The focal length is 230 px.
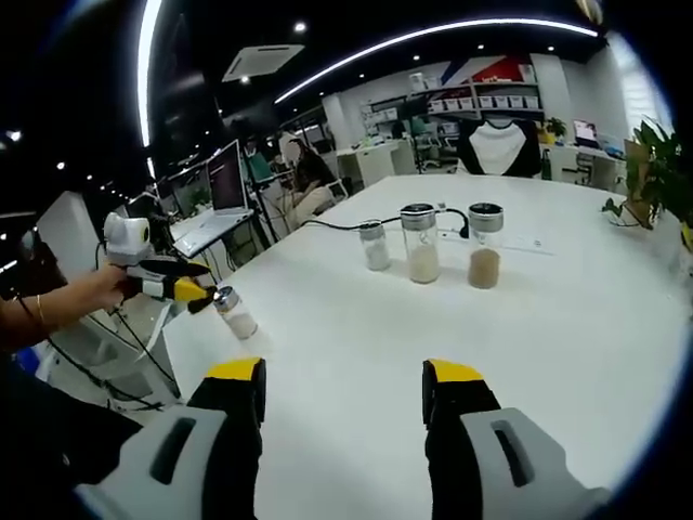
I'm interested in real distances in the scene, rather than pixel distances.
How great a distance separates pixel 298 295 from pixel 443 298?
0.26 m

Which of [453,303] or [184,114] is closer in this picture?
[453,303]

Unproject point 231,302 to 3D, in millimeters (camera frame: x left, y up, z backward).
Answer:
(178, -69, -327)

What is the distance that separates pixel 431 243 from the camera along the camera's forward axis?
0.33 meters

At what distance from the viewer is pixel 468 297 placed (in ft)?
1.00

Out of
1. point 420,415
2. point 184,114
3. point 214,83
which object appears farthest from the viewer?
point 184,114

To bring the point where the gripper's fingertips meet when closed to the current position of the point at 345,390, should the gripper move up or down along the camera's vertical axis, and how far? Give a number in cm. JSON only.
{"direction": "down", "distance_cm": 9.8}

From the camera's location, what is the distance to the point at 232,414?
6.0cm

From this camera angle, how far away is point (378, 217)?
0.67 meters

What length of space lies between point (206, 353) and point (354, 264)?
346 millimetres

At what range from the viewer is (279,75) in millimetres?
3344

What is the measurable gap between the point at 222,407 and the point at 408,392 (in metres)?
0.21

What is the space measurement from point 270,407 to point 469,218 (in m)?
0.37

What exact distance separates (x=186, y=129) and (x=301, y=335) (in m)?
5.11

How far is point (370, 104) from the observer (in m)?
4.58

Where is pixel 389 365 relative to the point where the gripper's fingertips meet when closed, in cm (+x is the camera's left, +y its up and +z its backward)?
(-4.4, -7.3, -12.4)

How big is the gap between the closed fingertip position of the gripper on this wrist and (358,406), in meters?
0.14

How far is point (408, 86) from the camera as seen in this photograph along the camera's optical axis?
377.6cm

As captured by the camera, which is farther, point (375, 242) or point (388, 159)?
point (388, 159)

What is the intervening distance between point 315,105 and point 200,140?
121.37 inches

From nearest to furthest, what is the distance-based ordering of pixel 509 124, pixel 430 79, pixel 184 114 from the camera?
pixel 509 124 < pixel 184 114 < pixel 430 79

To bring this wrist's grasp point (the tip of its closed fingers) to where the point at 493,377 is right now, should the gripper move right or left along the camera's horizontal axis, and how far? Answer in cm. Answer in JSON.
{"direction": "right", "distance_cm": 15.4}

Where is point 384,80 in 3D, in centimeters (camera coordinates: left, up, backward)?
(-94.7, 410.5, -399.3)

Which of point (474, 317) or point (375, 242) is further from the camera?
point (375, 242)

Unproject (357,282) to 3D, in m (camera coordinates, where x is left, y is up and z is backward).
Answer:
(-0.026, -0.042, -0.418)

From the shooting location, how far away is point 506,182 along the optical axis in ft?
2.23

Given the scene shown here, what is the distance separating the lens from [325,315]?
1.186 ft
